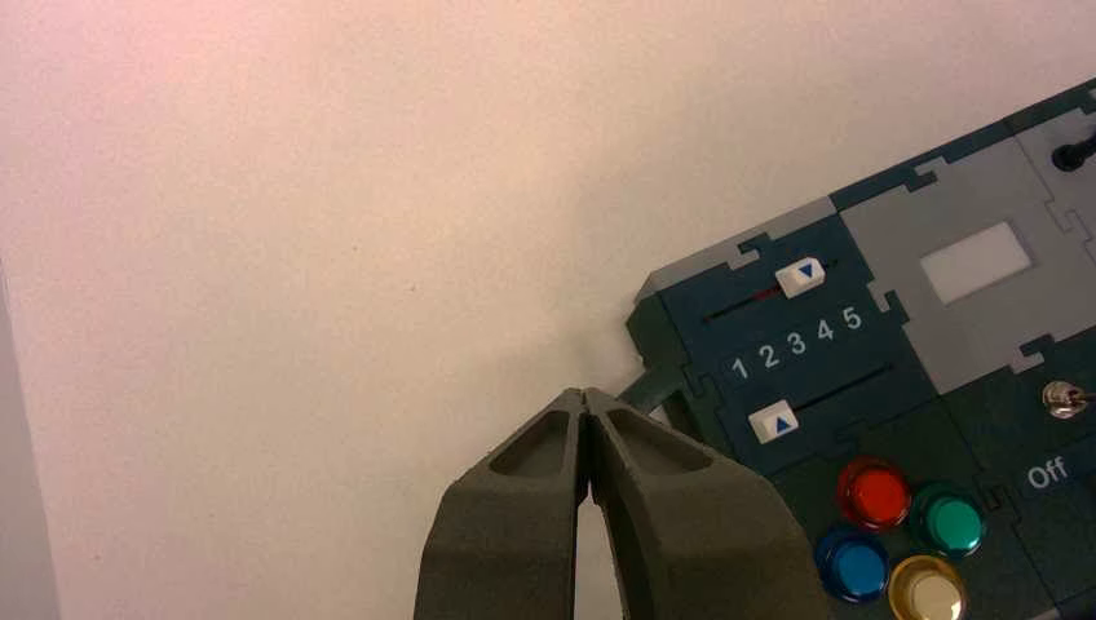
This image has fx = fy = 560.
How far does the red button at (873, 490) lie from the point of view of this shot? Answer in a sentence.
Relative to the camera, the red button at (873, 490) sits at a depth of 24.9 centimetres.

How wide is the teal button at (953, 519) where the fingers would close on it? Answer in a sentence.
The width of the teal button at (953, 519) is 2.4 centimetres.

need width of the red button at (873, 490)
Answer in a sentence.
The red button at (873, 490) is approximately 3.0 centimetres in width.

